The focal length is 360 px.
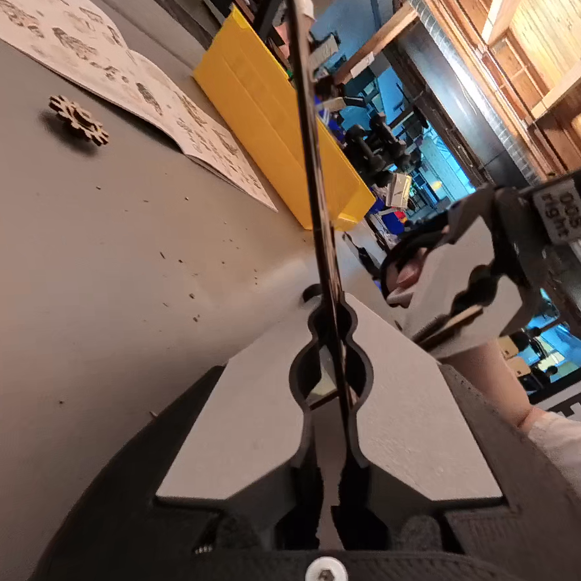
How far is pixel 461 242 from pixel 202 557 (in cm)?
18.9

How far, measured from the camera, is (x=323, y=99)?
4.807 m

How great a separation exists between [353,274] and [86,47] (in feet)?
1.477

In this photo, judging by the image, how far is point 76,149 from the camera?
223mm

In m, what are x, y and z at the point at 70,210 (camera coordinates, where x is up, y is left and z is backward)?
(0.035, 0.100, -0.187)

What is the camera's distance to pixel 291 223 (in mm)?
506

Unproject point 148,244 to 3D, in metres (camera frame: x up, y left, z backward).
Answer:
(0.024, 0.077, -0.217)

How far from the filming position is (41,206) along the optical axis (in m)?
0.175

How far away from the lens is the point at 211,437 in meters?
0.076

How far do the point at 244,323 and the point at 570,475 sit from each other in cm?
35.4

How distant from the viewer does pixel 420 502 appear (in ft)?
0.189

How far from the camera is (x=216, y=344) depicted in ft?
0.669

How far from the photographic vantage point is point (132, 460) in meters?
0.073

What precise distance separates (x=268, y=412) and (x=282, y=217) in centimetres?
41.7

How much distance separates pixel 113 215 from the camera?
209 mm

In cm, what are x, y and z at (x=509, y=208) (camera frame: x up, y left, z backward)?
(5.3, -14.3, -22.3)

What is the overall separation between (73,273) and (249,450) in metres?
0.127
